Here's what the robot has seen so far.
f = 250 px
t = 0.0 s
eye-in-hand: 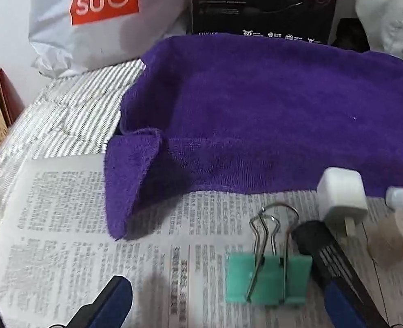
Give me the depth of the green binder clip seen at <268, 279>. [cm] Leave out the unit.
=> 11
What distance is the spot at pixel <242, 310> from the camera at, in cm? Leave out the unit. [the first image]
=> 11
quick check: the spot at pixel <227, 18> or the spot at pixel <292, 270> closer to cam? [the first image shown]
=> spot at pixel <292, 270>
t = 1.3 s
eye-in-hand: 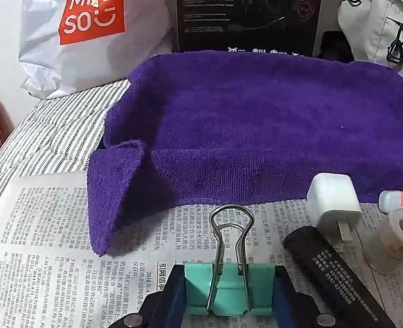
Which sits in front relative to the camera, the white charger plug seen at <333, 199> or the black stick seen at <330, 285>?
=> black stick
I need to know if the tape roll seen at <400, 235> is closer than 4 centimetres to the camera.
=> No.
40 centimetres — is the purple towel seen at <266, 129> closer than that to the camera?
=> Yes.
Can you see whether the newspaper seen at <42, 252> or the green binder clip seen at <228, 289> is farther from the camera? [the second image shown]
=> newspaper
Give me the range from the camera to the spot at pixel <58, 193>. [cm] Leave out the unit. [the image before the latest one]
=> 17
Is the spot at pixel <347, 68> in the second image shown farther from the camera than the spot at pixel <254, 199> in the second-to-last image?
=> Yes.
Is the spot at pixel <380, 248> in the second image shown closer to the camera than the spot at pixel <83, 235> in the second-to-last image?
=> Yes.
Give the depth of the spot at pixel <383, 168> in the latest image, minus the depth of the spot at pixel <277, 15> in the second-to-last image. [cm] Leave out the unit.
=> -18
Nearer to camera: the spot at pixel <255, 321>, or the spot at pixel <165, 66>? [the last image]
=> spot at pixel <255, 321>
